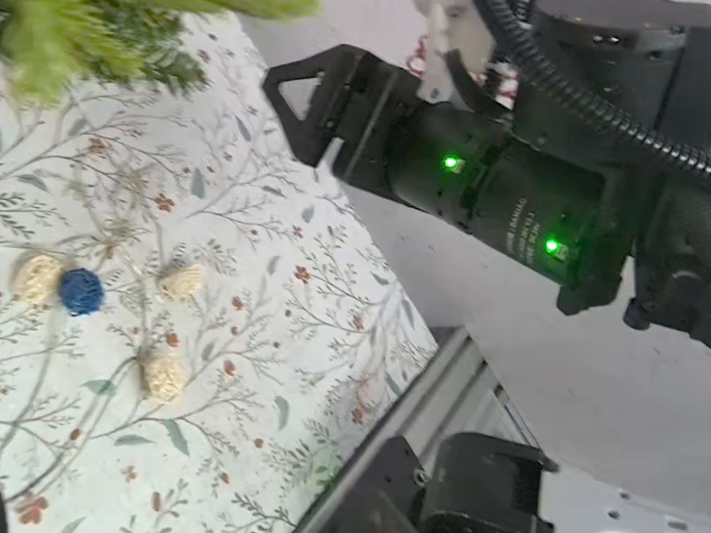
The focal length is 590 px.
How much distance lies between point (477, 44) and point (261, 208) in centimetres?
32.3

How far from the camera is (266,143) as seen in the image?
2.018ft

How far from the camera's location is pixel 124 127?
477 mm

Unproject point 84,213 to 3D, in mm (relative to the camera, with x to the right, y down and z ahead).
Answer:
(-207, -36, 418)

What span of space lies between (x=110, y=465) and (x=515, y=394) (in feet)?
1.759

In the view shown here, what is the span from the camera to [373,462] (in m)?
0.553

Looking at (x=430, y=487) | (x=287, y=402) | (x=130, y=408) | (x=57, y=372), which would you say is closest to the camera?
(x=57, y=372)

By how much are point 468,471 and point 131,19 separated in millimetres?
346

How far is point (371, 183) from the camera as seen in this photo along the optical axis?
331mm

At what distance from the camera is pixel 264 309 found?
1.720 ft

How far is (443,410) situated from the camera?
67.1cm

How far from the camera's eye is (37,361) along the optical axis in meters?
0.355

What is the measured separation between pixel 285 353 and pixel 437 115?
0.271m

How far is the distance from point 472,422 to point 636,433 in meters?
0.169

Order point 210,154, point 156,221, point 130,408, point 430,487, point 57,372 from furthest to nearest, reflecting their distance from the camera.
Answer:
point 210,154 → point 156,221 → point 430,487 → point 130,408 → point 57,372

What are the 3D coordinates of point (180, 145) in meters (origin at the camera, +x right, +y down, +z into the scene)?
(-0.162, -0.105, 0.519)

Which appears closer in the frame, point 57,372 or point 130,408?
point 57,372

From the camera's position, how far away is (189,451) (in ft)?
1.377

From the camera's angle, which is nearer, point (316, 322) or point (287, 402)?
point (287, 402)

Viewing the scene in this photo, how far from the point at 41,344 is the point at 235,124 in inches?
12.07

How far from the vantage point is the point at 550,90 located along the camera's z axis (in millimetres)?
257

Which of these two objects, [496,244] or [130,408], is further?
[130,408]

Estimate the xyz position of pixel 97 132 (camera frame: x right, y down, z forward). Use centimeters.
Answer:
(-21.5, -10.4, 45.3)
